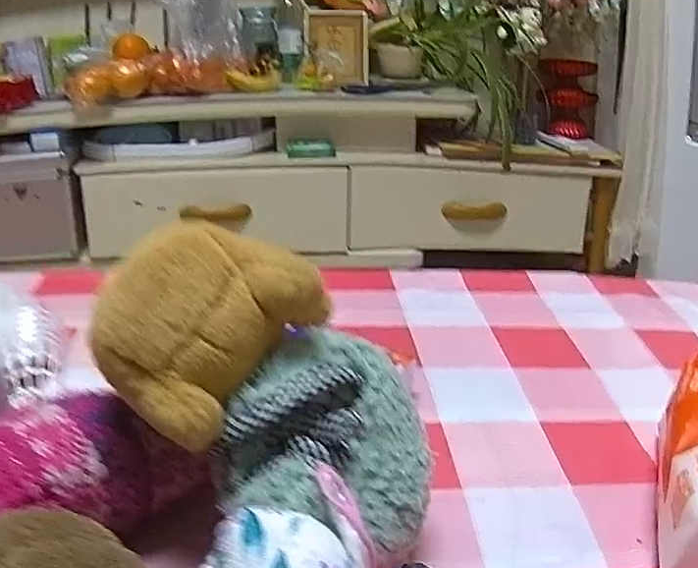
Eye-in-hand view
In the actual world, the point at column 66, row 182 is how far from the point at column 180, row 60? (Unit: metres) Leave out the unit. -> 0.31
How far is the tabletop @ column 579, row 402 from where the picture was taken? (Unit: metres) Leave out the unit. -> 0.37
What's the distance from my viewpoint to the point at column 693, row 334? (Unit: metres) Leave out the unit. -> 0.46
